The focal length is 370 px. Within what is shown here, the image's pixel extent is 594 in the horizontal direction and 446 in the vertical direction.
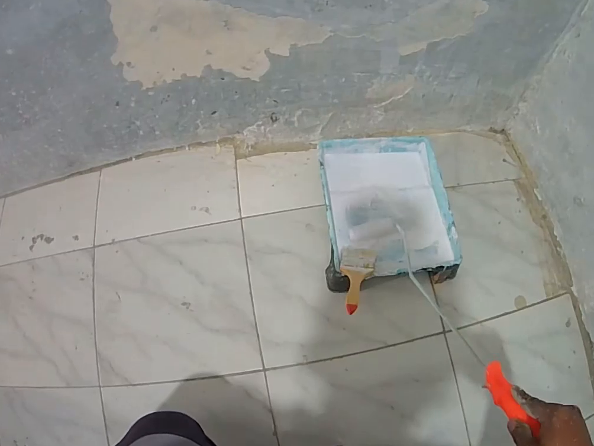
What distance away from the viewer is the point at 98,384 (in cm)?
70.4

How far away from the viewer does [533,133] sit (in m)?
0.870

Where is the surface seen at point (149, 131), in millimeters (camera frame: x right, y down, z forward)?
(-381, -237, 869)

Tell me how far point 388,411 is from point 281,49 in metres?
0.795

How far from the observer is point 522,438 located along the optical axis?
285 millimetres

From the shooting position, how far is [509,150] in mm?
929

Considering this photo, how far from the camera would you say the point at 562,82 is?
28.37 inches

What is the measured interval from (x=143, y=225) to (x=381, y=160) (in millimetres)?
607

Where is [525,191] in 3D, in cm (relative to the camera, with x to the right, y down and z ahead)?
(63.9, -9.7, 88.4)

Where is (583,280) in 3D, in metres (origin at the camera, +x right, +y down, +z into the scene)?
(0.748, 0.144, 0.734)

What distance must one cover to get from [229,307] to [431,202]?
0.517 m

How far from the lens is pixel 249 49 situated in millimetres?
702

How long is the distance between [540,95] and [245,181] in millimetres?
850

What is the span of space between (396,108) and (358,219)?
13.48 inches

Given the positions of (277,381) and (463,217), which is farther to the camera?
(463,217)

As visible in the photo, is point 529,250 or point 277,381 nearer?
point 277,381

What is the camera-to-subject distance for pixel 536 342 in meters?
0.707

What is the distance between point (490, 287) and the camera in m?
0.773

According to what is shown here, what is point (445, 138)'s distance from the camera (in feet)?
3.110

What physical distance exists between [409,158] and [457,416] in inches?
24.53
